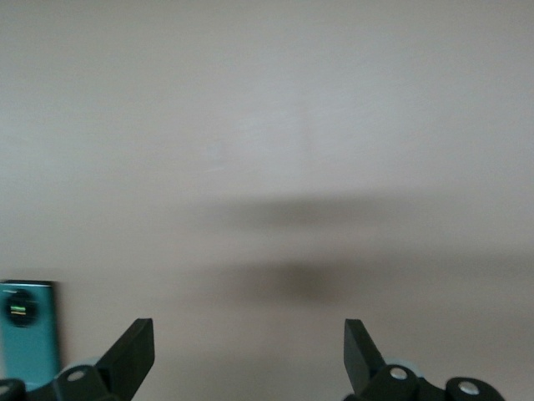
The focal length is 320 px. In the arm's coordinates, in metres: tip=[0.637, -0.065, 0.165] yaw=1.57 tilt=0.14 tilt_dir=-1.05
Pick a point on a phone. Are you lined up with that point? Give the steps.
Phone: pixel (28, 321)
Where the gripper would land: (279, 237)
Offset right in the picture ≈ -0.290 m
Offset up in the picture ≈ -0.099 m
Picture right, in the arm's axes = (cos(yaw), sin(yaw)) = (cos(1.57), sin(1.57)) = (0.001, 1.000)
Picture up, in the arm's axes = (-sin(yaw), cos(yaw)) = (-1.000, 0.001)
Move = offset right * picture right + offset up * picture up = -0.290 * (0.001, 1.000) + (-0.099) * (-1.000, 0.001) = (0.099, -0.290) m
New position = tip + move = (0.637, -0.065) + (0.099, -0.290) = (0.736, -0.355) m
Distance to move = sqrt(0.099^2 + (-0.290)^2) = 0.306 m
Lined up (within 0.02 m)? 0.306 >= 0.02, so no
